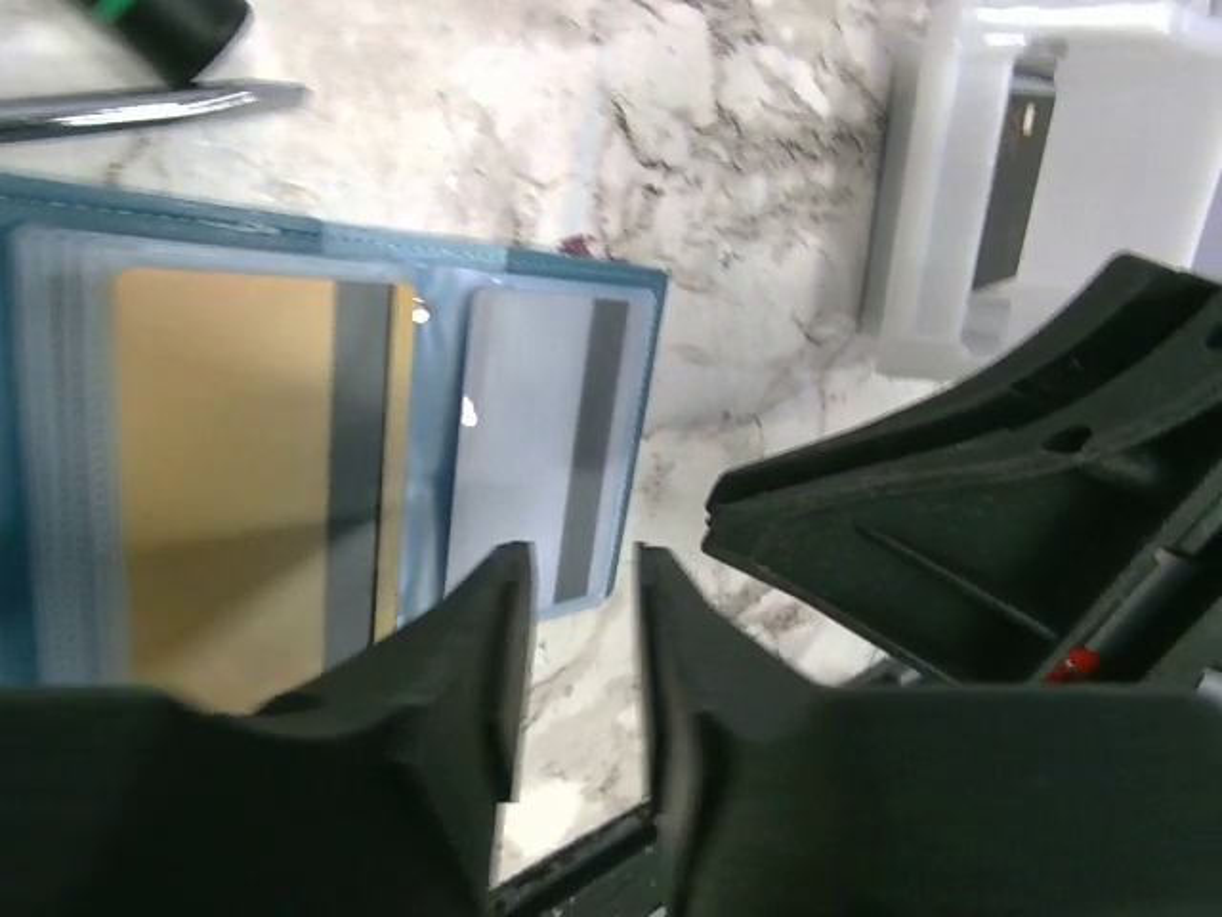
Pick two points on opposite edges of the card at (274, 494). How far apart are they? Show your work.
Physical size ≈ 5.3 cm
Opposite edges: (122, 485), (402, 503)
Size in pixels = √((402 - 122)² + (503 - 485)²) = 281 px
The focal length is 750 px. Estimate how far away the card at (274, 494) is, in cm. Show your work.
Depth = focal length · physical size / size in pixels = 750 · 5.3 / 281 = 14.1 cm
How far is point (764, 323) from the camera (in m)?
0.260
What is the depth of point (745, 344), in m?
0.256
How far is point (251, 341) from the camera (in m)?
0.127
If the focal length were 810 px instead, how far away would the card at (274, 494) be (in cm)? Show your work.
Depth = focal length · physical size / size in pixels = 810 · 5.3 / 281 = 15.3 cm
